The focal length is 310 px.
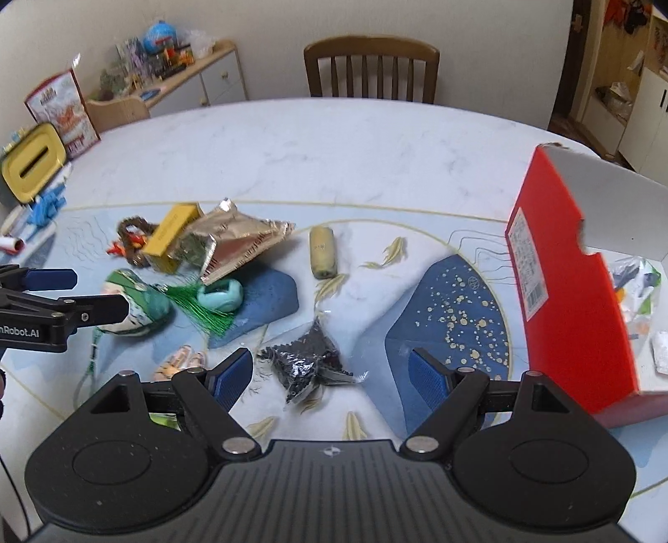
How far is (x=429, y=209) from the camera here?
315mm

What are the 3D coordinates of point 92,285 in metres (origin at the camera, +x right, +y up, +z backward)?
(-0.283, -0.008, -0.291)

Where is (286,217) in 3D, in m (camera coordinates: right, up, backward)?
(-0.047, 0.064, -0.322)

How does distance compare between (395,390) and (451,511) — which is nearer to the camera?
(451,511)

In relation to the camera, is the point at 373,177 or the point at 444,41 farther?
the point at 444,41

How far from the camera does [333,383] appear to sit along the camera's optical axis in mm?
211

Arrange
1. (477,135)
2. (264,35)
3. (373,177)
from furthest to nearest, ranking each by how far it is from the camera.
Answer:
(264,35), (477,135), (373,177)

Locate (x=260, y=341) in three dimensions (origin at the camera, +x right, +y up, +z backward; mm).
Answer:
(-56, -49, -240)

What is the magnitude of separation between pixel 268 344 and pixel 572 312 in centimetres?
22.1

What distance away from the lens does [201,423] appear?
0.205ft

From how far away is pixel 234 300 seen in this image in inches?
9.61

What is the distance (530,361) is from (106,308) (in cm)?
31.0

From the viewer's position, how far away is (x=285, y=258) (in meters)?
0.29

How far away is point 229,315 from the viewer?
10.00 inches

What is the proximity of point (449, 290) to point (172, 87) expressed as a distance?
866 millimetres

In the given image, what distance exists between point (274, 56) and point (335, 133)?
34.49 inches

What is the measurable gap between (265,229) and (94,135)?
67.6cm

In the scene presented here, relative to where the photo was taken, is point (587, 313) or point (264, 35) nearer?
point (587, 313)

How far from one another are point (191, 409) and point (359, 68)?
115.5 centimetres

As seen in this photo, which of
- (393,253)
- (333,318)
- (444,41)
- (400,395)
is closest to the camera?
(400,395)

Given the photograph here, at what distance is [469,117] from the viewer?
0.45 m

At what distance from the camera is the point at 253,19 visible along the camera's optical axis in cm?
83.9

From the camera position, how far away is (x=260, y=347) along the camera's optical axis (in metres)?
0.24
